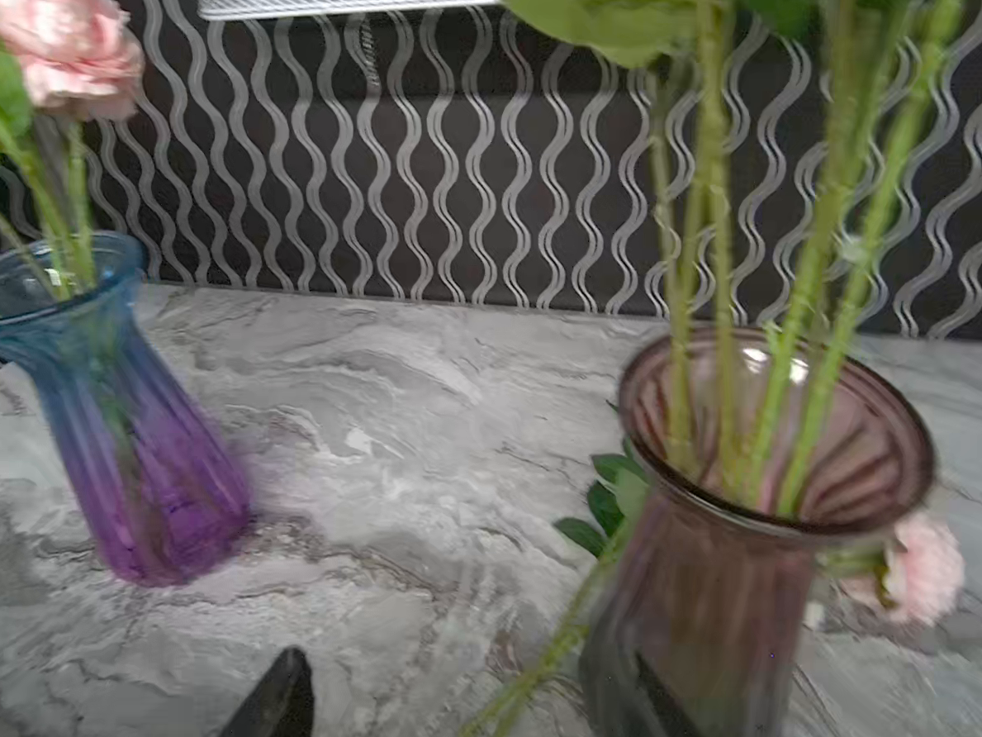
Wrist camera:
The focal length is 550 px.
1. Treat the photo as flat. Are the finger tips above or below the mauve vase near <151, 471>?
below
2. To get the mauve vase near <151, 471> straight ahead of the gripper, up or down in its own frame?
down
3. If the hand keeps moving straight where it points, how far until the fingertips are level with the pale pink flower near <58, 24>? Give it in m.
0.246 m
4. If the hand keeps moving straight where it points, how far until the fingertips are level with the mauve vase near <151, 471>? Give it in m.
0.231 m
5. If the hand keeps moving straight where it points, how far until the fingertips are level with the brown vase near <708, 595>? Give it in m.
0.084 m
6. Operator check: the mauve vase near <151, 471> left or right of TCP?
left
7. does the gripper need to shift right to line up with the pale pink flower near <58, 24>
no
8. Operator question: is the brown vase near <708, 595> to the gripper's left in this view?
no
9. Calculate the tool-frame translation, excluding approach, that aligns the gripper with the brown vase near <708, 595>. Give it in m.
right: 0.096 m / down: 0.079 m
